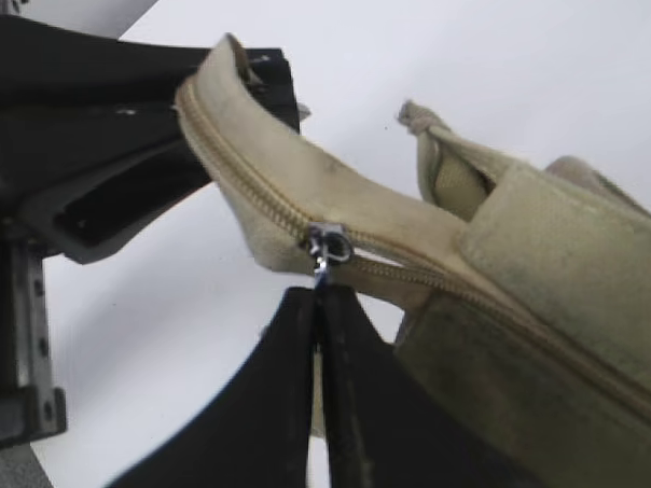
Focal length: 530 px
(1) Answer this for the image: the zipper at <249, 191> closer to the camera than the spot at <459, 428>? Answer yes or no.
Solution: No
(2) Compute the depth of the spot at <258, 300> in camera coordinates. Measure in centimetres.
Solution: 37.1 centimetres
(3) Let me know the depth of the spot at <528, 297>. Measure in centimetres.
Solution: 13.1 centimetres
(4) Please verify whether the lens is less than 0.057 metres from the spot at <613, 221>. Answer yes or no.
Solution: No
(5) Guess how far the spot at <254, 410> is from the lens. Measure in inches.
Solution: 2.9 inches
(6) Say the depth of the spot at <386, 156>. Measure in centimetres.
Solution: 37.5 centimetres
